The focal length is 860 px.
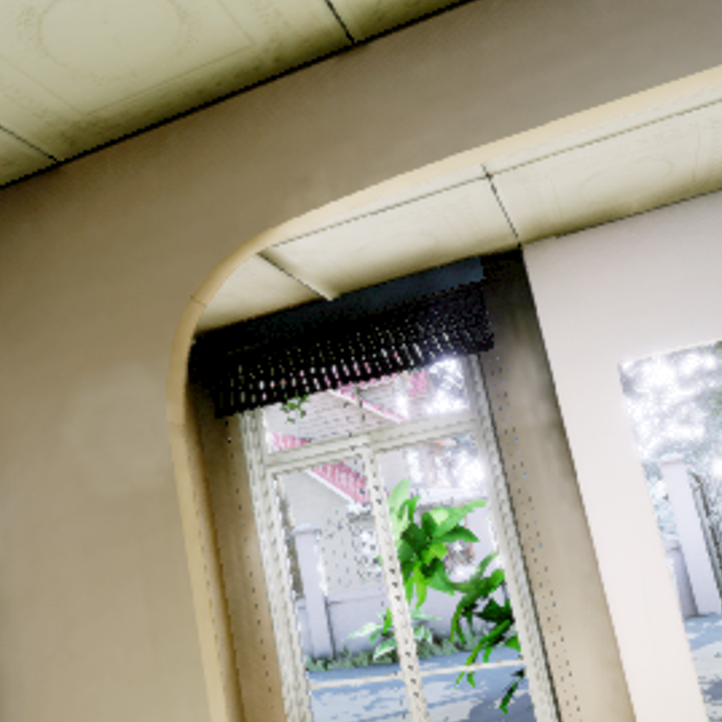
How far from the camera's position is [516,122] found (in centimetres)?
225

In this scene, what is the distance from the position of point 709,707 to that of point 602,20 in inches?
285

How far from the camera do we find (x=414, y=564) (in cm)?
505

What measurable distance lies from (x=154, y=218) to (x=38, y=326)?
1.65ft

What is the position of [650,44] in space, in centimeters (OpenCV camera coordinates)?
(68, -76, 218)

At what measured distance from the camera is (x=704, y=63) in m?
2.13

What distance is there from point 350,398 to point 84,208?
31494 millimetres

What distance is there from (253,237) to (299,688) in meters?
2.79

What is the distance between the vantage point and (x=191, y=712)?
225 cm

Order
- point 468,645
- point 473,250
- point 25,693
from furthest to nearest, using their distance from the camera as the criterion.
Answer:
point 468,645
point 473,250
point 25,693

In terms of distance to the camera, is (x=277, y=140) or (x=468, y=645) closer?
(x=277, y=140)

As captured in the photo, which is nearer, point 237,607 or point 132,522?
point 132,522

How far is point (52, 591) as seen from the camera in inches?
95.9

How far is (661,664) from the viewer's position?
383cm

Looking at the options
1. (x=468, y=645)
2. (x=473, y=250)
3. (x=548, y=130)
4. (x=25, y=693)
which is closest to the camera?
(x=548, y=130)

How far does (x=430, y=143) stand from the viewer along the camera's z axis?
2.31 m

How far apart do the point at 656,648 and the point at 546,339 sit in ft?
4.78

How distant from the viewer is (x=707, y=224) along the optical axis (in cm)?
407

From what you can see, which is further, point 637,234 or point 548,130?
point 637,234

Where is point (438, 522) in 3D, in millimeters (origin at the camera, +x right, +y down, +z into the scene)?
(446, 985, 5258)

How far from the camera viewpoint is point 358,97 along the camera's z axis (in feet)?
7.85

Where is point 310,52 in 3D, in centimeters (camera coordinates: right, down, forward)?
(-15, -85, 242)

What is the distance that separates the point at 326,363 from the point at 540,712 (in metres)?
1.94
